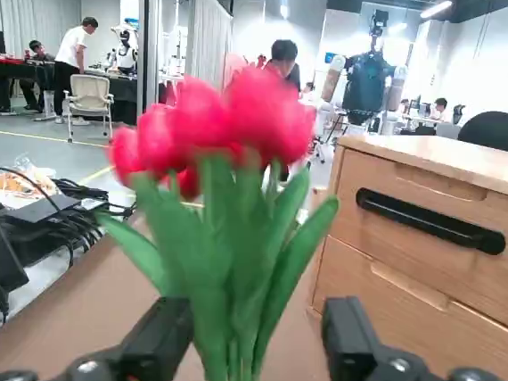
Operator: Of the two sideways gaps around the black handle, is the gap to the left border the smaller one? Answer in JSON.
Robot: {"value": "no"}
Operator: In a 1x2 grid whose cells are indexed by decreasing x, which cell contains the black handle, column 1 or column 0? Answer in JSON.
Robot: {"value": "column 0"}
